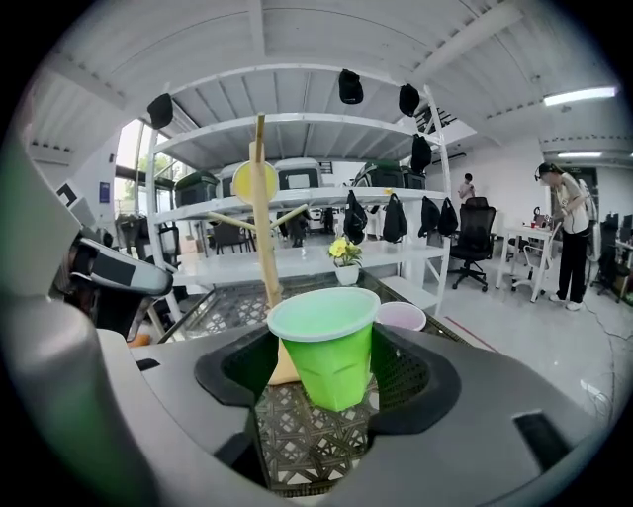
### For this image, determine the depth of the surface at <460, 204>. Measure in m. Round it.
3.16 m

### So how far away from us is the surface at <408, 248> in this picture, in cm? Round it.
107 cm

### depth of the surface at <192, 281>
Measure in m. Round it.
0.67 m

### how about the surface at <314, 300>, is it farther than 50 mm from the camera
yes

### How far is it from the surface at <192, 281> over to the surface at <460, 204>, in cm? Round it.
535 cm

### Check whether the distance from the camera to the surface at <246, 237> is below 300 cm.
yes

